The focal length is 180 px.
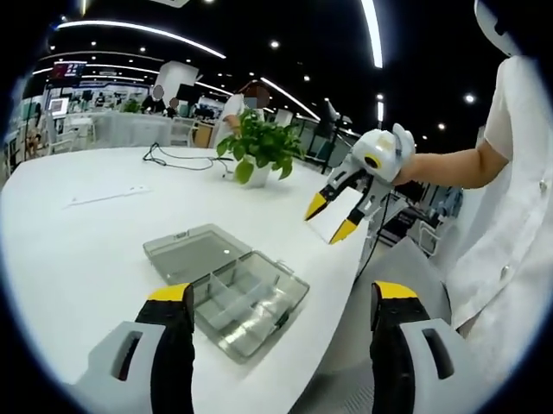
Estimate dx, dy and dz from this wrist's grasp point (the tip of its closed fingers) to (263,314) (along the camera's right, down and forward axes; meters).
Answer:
(-0.029, 0.104, 0.122)

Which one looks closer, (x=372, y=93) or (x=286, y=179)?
(x=286, y=179)

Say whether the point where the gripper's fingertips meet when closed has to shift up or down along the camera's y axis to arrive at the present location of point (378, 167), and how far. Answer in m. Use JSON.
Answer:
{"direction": "up", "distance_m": 0.111}

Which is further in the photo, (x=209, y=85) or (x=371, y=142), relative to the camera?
(x=209, y=85)

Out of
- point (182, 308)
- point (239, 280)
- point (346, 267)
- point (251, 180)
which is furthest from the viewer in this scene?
point (251, 180)

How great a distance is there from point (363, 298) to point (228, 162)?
37.64 inches

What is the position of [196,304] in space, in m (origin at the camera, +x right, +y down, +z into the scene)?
(-0.118, 0.138, 0.209)

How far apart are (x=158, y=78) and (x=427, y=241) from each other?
6.777m

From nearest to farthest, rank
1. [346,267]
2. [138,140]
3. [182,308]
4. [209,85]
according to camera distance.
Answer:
[182,308] < [346,267] < [138,140] < [209,85]

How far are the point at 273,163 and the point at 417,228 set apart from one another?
250.9cm

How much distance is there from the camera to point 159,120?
899 mm

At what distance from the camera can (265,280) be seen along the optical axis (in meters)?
0.302

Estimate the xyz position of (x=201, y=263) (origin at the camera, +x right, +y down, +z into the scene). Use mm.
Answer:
(-125, 91, 259)

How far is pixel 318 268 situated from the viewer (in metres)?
0.392

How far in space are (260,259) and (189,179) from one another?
46.3 centimetres

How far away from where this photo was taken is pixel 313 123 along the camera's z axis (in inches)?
182.37

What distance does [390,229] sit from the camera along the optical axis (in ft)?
8.339

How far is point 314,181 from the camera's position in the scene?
1343mm

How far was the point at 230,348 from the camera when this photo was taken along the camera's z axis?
0.169m

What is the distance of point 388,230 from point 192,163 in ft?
9.436

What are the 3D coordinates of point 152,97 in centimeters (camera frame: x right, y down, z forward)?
(-256.5, -217.2, 247.2)

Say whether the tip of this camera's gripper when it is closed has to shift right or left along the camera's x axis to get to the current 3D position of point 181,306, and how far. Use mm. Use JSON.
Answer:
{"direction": "left", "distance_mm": 56}

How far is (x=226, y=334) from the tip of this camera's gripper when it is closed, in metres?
0.148

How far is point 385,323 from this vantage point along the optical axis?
63mm

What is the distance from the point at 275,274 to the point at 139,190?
44.6 centimetres

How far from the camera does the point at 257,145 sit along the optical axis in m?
0.655

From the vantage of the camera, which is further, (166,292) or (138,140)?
(138,140)
